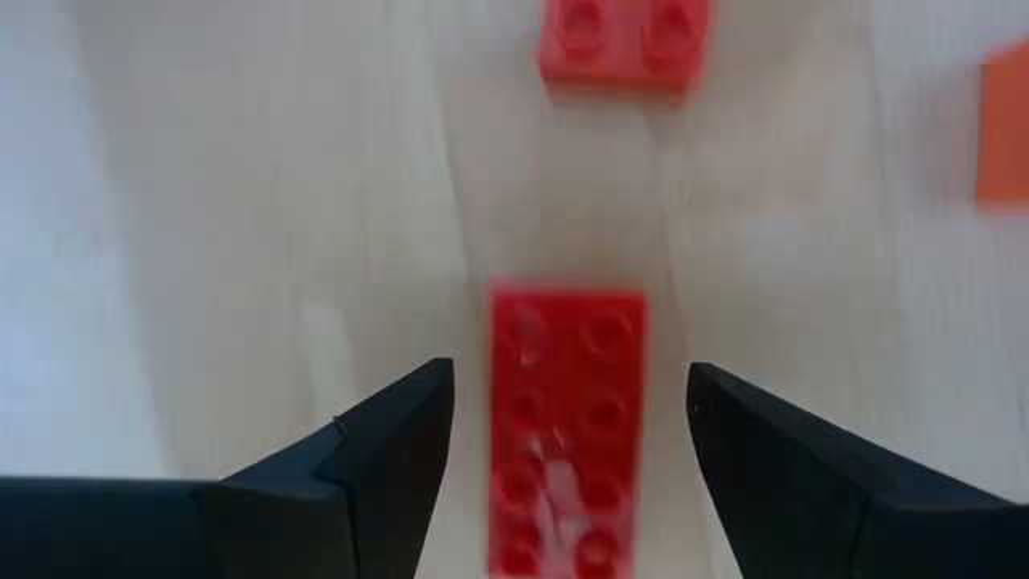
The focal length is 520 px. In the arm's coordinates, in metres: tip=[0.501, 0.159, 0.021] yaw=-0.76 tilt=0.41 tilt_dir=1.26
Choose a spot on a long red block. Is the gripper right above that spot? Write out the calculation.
Long red block: pixel (566, 427)
Where the gripper would land: (567, 385)
Offset right in the image: about 0.001 m
Offset up in the image: about -0.006 m
Image right, in the arm's axes = (cos(yaw), sin(yaw)) = (cos(-0.76), sin(-0.76)) = (0.725, -0.689)
Image up, in the arm's axes = (-sin(yaw), cos(yaw)) = (0.689, 0.725)
Move = offset right * image right + offset up * image up = 0.001 * (0.725, -0.689) + (-0.006) * (0.689, 0.725) = (-0.003, -0.005) m
Target = tip + move = (0.501, 0.159) + (-0.003, -0.005) = (0.498, 0.154) m
Distance to move = sqrt((-0.003)^2 + (-0.005)^2) = 0.006 m
Lined up (within 0.02 m)? 0.006 < 0.02, so yes
